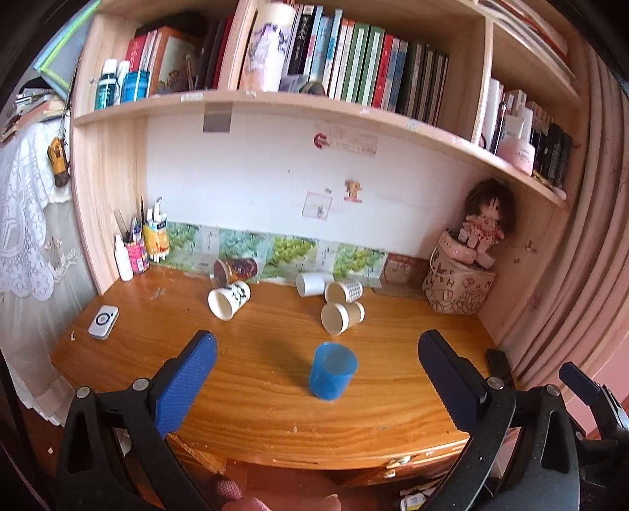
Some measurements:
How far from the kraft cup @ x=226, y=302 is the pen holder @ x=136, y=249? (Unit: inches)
13.3 inches.
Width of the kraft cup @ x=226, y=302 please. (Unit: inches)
2.5 inches.
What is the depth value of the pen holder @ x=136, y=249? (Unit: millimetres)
548 millimetres.
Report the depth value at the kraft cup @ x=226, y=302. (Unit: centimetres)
50.4 centimetres.
